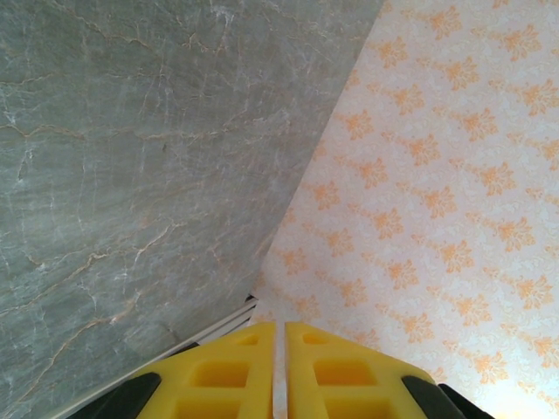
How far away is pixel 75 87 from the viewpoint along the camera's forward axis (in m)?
0.171

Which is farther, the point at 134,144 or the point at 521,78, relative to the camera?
the point at 521,78

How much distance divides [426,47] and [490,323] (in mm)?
486

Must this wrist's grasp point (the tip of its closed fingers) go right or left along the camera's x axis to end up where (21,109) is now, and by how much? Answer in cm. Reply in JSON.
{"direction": "left", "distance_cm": 11.6}

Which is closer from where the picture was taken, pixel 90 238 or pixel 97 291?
pixel 90 238

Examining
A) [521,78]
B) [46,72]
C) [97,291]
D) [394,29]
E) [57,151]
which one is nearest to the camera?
[46,72]

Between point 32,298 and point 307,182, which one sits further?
point 307,182

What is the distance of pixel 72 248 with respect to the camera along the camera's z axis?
0.215m

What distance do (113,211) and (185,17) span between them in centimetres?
13.4

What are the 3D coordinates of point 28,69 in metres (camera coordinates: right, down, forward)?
(-0.109, -0.062, 0.150)

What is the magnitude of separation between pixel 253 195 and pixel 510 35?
51.2 centimetres

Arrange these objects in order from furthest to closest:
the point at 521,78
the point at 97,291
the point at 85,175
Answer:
the point at 521,78
the point at 97,291
the point at 85,175

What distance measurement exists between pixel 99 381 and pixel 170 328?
0.312 feet

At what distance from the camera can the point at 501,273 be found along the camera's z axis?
1.839 feet

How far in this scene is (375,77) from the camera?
632 millimetres

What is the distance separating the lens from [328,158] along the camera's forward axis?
0.656 metres

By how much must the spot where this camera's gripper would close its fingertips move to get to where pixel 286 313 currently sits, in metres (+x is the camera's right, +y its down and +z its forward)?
(0.022, 0.170, 0.584)

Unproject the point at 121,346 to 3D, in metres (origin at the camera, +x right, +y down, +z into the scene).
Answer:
(-0.143, 0.127, 0.318)

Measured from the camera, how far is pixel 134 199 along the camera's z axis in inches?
9.71

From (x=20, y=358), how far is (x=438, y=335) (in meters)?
0.592

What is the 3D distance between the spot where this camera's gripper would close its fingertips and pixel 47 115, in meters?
0.156

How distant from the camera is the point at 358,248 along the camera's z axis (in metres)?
0.636

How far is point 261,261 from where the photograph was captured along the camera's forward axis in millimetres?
593

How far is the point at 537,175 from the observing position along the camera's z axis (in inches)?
21.51

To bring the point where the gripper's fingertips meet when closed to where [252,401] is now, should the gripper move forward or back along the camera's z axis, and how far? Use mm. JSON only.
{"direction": "back", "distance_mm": 37}

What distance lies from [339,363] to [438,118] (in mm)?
621

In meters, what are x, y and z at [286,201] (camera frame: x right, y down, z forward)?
(0.018, -0.015, 0.565)
